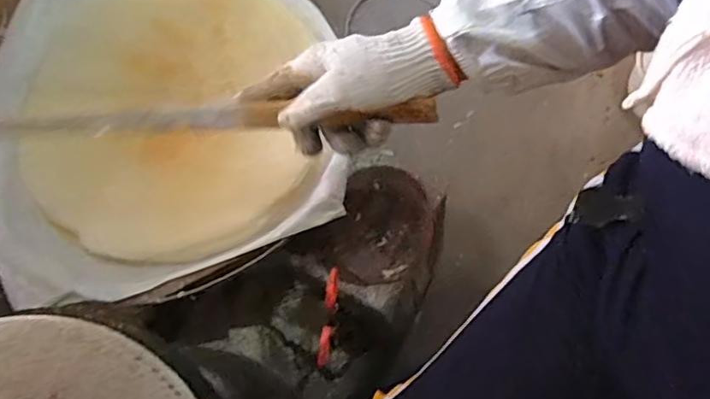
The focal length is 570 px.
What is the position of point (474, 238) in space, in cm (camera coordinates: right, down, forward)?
(25.8, 8.4, 118.9)

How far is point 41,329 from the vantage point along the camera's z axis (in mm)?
544

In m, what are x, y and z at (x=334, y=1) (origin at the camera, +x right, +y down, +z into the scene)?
(-0.042, -0.479, 1.412)

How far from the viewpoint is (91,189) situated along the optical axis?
732 millimetres

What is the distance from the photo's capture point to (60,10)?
0.83 meters

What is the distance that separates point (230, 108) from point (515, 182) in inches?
33.02

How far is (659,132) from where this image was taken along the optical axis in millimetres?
267

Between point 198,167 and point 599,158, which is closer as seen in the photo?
point 198,167

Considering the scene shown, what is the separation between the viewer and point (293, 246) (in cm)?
78.0

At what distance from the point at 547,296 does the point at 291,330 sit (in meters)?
0.68

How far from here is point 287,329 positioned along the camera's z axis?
111.4 centimetres

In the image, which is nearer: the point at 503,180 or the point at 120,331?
the point at 120,331

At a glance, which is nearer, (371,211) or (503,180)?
(371,211)

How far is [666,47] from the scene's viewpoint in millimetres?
256

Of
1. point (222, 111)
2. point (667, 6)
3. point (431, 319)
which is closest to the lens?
point (667, 6)

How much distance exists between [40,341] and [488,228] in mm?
864

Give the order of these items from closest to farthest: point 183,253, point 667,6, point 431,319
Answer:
point 667,6
point 183,253
point 431,319

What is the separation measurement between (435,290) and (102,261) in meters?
0.66

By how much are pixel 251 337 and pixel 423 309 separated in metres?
0.39

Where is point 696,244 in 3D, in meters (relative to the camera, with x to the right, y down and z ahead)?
(0.216, 0.029, 0.334)

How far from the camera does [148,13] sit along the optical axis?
2.690ft

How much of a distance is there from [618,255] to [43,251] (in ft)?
2.15

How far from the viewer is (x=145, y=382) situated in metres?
0.51
